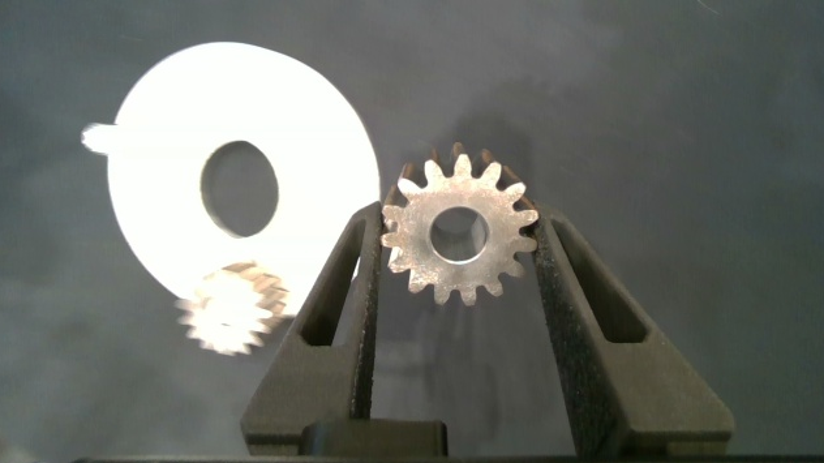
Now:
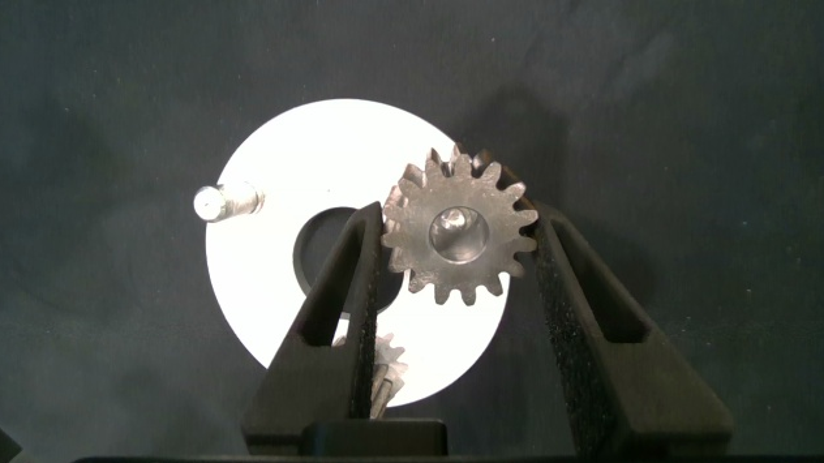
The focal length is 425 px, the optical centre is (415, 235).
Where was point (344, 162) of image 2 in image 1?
[231, 99]
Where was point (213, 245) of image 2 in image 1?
[127, 189]
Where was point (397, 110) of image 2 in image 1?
[271, 50]
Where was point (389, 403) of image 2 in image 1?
[293, 313]
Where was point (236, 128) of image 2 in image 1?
[139, 83]
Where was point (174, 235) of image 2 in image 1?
[94, 187]
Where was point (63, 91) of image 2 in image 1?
out of view
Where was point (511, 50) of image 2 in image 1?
out of view
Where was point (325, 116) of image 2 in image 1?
[212, 62]
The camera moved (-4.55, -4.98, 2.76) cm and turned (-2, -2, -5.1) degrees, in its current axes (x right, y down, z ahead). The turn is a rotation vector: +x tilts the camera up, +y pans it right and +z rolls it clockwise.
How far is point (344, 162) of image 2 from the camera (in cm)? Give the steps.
Same point in image 1: (231, 99)
Lens distortion: small
Corrected for the turn = (231, 99) rotated by (2, 2, 5.1) degrees = (260, 69)
Shift in y = 69 − 162 = -93 px
Pixels from centre = 69 − 235 = -166 px
Depth = (focal length × move down − pixels from centre × move ahead) / shift = (425 × (-4.98) − (-166) × 2.76) / (-93) = (-2116.5 − (-458.16)) / (-93) = -1658.34 / (-93) = 17.8 cm
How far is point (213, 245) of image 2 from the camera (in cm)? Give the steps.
Same point in image 1: (127, 189)
Lens distortion: small
Corrected for the turn = (127, 189) rotated by (2, 2, 5.1) degrees = (152, 151)
Shift in y = 151 − 245 = -94 px
Pixels from centre = 151 − 235 = -84 px
Depth = (focal length × move down − pixels from centre × move ahead) / shift = (425 × (-4.98) − (-84) × 2.76) / (-94) = (-2116.5 − (-231.84)) / (-94) = -1884.66 / (-94) = 20.0 cm
